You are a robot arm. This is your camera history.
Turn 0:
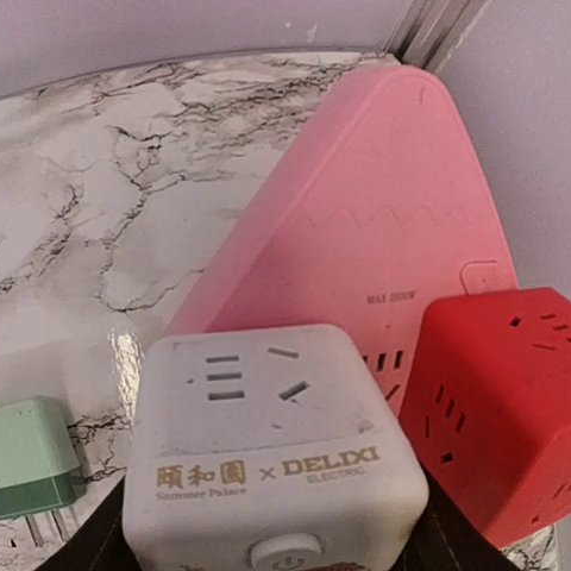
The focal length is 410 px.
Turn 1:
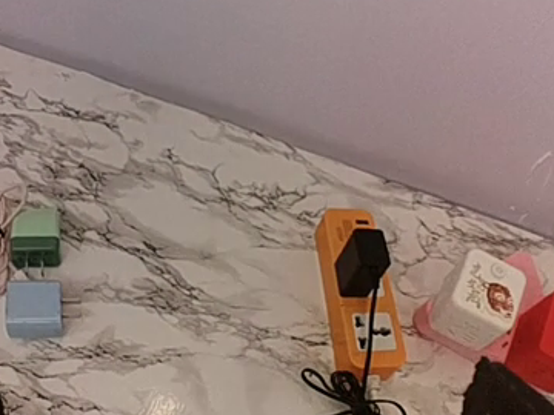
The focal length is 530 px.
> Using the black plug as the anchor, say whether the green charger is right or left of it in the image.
Left
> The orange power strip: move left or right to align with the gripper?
Left
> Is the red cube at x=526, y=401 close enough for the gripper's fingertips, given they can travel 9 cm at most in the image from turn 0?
Yes
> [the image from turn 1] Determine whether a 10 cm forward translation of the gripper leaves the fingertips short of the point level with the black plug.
Yes
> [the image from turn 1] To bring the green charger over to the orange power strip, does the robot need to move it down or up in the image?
Down
